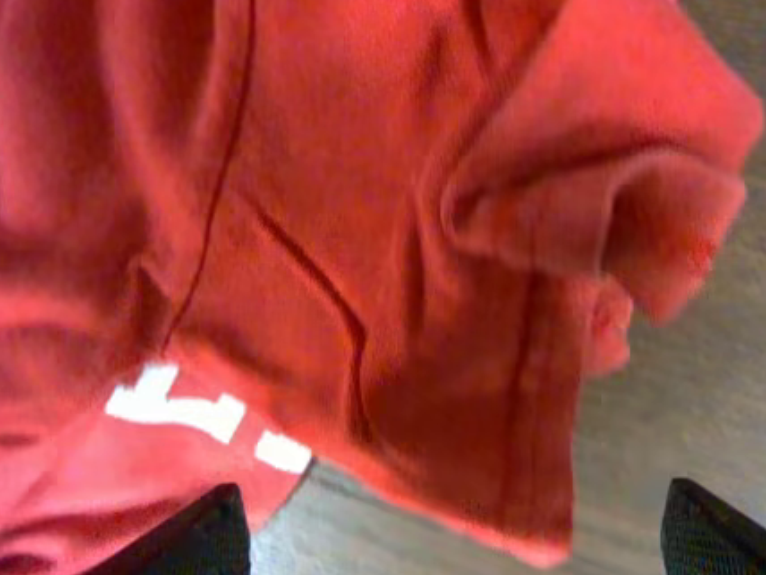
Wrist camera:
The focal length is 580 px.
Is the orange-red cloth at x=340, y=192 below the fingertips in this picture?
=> No.
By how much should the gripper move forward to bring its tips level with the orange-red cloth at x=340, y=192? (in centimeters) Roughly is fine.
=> I'd say 4 cm.
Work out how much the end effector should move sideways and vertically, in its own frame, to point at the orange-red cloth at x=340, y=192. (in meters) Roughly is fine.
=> It's 0.02 m left and 0.04 m up in the gripper's frame.
